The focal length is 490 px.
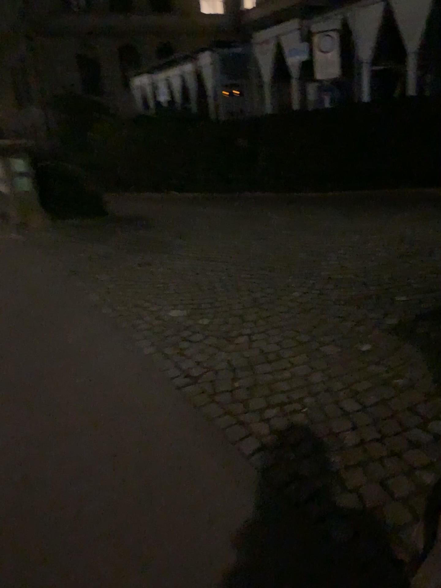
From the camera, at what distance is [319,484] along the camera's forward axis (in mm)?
1789

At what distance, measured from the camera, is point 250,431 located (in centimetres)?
213

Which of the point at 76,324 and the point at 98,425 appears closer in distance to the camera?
the point at 98,425

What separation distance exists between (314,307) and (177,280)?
1317mm

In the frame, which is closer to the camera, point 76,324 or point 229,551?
point 229,551

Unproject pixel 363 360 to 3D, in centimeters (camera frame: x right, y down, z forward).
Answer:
(75, 38, 256)

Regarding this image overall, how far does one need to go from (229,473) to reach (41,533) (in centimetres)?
71

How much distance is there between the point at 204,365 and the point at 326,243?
257 centimetres

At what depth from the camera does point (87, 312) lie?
359 cm

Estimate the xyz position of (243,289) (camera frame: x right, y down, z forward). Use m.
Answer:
(0.19, 0.01, 3.80)

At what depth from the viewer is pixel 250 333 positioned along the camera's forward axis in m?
3.05

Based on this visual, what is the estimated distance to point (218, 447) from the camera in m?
2.05

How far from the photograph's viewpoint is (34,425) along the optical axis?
2330 millimetres

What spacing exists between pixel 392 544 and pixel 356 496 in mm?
213

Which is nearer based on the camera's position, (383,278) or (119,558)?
(119,558)

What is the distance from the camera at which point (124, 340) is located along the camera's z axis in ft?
10.2

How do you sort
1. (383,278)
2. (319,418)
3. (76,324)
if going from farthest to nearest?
(383,278) > (76,324) > (319,418)

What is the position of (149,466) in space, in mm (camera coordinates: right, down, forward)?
(-285, 726, 1979)

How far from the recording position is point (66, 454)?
2096mm

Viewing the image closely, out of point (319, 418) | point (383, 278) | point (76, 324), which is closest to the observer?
point (319, 418)

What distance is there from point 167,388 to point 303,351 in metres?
0.79

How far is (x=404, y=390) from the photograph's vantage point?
2244 millimetres

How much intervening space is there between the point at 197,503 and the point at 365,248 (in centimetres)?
334
